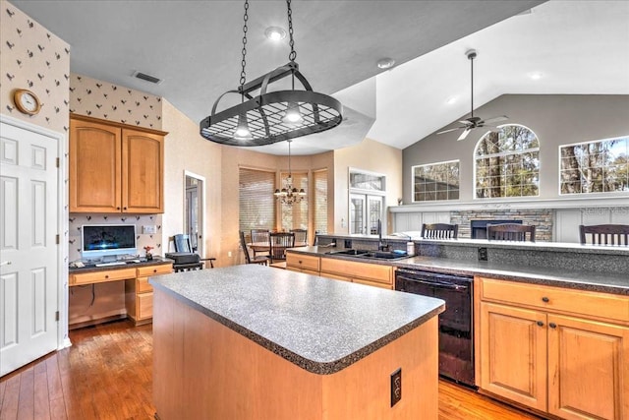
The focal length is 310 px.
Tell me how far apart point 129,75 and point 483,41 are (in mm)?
5200

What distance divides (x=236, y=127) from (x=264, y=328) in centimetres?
105

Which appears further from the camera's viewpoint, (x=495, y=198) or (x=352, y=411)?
(x=495, y=198)

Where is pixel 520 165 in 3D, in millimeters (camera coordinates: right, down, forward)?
(4871, -1046, 7250)

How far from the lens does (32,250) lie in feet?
8.75

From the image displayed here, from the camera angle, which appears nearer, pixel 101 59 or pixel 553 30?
pixel 101 59

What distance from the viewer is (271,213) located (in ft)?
24.2

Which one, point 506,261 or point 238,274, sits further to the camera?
point 506,261

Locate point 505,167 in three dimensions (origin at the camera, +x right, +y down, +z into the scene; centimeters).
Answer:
(466, -103, 746)

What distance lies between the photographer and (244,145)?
6.14 feet

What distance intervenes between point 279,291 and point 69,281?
2751mm

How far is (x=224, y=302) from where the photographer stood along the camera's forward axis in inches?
54.2

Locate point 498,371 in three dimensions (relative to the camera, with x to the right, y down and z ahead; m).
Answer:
(1.22, 1.06, 2.02)

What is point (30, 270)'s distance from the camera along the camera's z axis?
8.70 ft

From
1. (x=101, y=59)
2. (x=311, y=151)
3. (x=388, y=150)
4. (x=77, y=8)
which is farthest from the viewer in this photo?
(x=388, y=150)

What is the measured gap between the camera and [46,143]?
9.10 ft

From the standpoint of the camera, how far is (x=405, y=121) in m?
7.52

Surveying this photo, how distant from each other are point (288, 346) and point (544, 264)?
2194mm

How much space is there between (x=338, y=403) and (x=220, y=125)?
4.50ft

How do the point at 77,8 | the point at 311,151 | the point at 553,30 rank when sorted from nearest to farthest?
1. the point at 77,8
2. the point at 553,30
3. the point at 311,151

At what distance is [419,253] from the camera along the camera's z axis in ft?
9.84

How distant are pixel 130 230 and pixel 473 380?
3.86 m

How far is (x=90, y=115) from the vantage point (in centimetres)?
353
